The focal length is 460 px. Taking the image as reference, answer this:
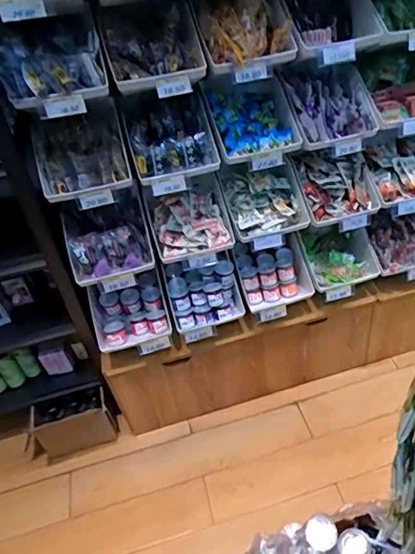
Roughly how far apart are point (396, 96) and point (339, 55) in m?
0.303

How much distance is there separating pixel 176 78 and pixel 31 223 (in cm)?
72.5

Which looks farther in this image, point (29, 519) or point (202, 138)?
point (29, 519)

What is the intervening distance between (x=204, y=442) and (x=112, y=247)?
2.585ft

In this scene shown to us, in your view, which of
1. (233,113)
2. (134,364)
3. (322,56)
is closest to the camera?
(322,56)

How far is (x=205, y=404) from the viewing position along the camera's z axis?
167.8cm

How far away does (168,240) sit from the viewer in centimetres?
130.2

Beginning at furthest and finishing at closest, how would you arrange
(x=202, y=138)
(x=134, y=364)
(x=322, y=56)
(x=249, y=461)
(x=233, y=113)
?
(x=249, y=461), (x=134, y=364), (x=233, y=113), (x=202, y=138), (x=322, y=56)

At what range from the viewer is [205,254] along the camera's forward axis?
127.0 cm

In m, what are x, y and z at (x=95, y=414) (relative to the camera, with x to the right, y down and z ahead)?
(-0.362, 0.447, 1.574)

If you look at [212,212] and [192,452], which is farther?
[192,452]

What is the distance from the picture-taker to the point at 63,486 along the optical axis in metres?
1.586

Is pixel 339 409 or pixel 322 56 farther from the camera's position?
pixel 339 409

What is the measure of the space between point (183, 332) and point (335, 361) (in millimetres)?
664

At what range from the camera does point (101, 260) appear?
127.8cm

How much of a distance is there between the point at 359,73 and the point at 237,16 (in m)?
0.421

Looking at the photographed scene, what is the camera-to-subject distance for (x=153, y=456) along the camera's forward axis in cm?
163.1

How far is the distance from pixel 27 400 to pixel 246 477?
77.0 centimetres

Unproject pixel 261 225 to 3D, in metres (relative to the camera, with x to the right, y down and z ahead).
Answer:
(0.155, -0.149, 1.305)

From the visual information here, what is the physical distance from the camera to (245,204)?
4.292 feet

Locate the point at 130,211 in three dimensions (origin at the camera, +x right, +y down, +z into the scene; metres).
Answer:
(-0.221, -0.189, 1.340)

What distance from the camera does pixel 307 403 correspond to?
1704 mm

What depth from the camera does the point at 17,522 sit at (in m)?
1.522
